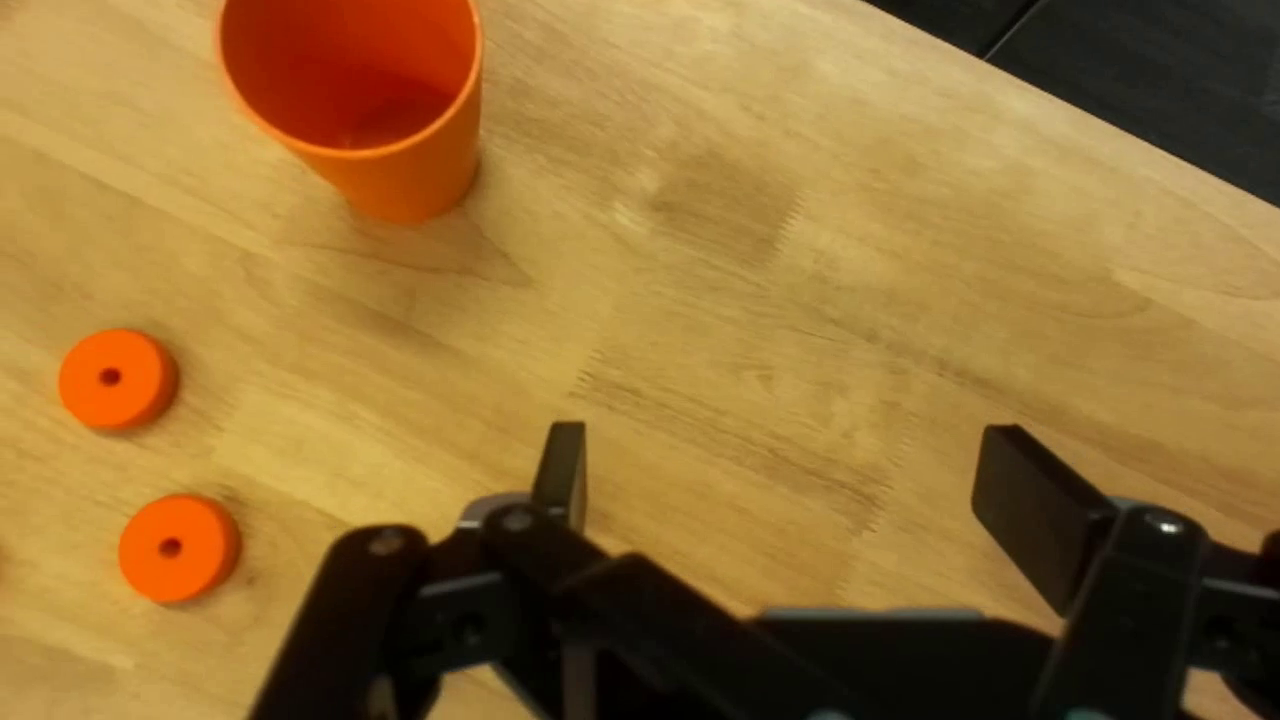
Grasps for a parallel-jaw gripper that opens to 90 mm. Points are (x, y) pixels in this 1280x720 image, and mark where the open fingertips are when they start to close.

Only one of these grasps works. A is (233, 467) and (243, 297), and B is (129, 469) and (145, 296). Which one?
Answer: B

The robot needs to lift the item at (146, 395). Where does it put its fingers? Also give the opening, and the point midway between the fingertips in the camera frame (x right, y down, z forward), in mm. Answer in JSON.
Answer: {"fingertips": [[94, 456], [152, 306]], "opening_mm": 58, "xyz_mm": [-191, 6, 270]}

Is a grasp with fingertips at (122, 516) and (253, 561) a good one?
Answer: Yes

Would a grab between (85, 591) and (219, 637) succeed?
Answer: No

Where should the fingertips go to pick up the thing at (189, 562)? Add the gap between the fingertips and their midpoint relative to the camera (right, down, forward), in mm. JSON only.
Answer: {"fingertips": [[179, 465], [189, 629]], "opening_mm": 58, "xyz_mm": [-165, 65, 263]}

